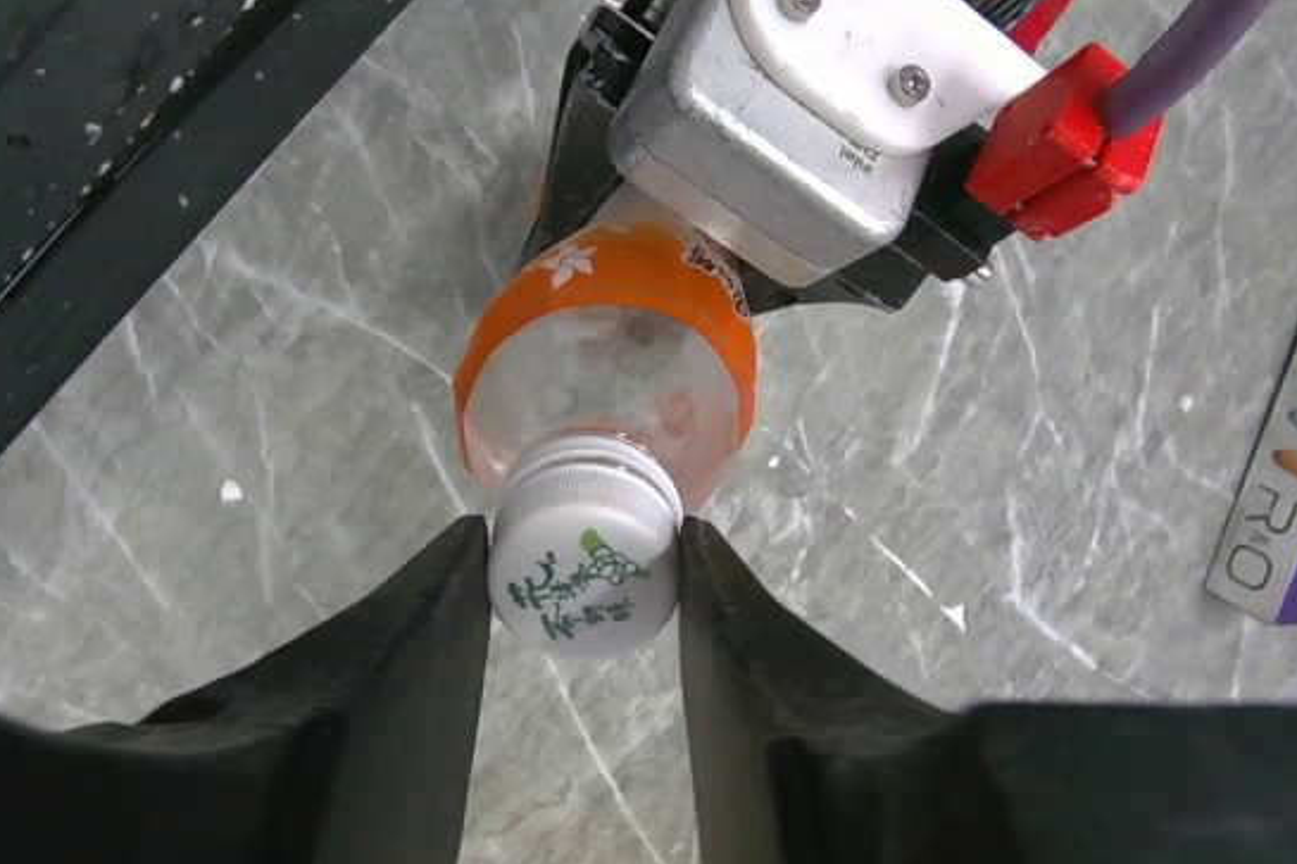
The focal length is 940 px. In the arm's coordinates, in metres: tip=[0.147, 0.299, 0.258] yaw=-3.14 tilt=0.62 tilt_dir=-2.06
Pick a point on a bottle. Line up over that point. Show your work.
Bottle: pixel (605, 382)
Spot straight below the gripper: (581, 541)
Error right in the image ~ 0.011 m
Error up in the image ~ 0.019 m
Image right, in the arm's axes = (cos(yaw), sin(yaw)) = (cos(-3.14), sin(-3.14)) = (-1.000, -0.002)
Image up, in the arm's axes = (-sin(yaw), cos(yaw)) = (0.002, -1.000)
Move = error right * image right + error up * image up = 0.011 * (-1.000, -0.002) + 0.019 * (0.002, -1.000) = (-0.011, -0.019) m
Target = tip + move = (0.147, 0.299) + (-0.011, -0.019) = (0.136, 0.280) m
Length of the move = sqrt((-0.011)**2 + (-0.019)**2) = 0.022 m
Lined up before moving (within 0.02 m)? 0.022 >= 0.02, so no
